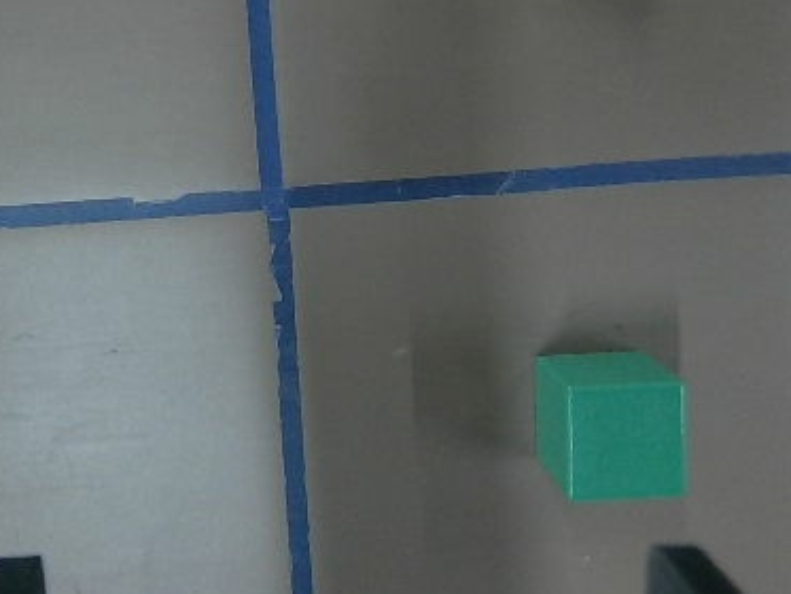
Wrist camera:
How far should the hand move laterally to line up with the green block at (607, 408)? Measure in centimeters. Answer: 12.5 cm right, roughly.
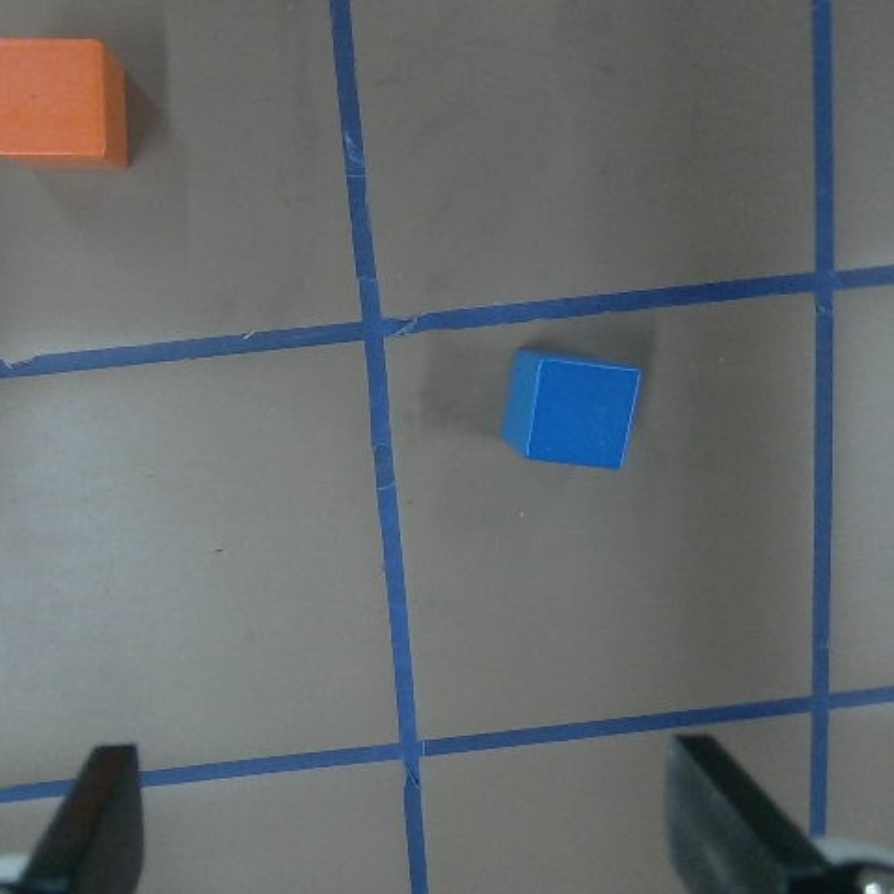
How far should the hand move laterally to line up with the blue block at (572, 408)? Measure in centimeters. Answer: 10.0 cm right, roughly.
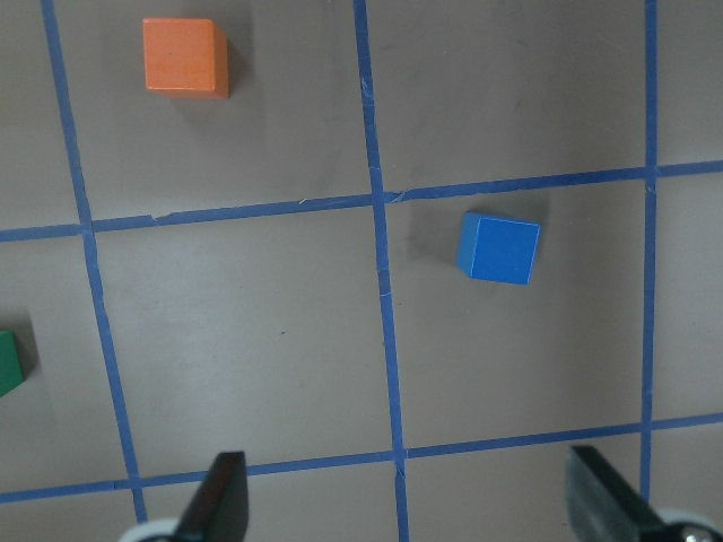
How far should the hand move laterally to line up with the blue block at (498, 247)? Measure in centimeters. Answer: 9.2 cm right, roughly.
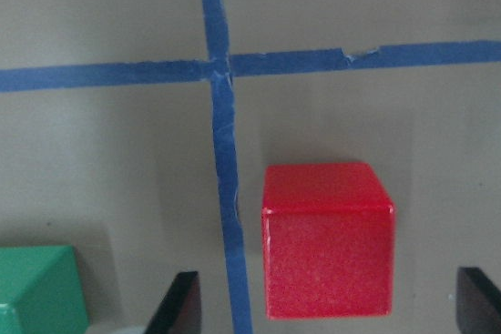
How far should the hand move laterally to line up with the green block at (41, 306)? Measure in centimeters. Answer: 11.8 cm left, roughly.
